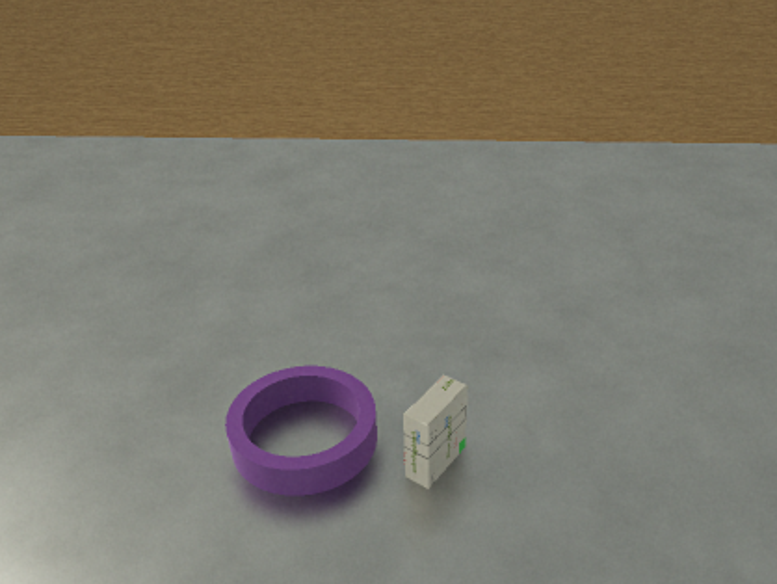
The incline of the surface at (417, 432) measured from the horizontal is 89 deg.
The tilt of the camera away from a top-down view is 56 deg.
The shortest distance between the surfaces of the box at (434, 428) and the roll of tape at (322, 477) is 1.1 inches.
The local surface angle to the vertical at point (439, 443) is 0 deg.
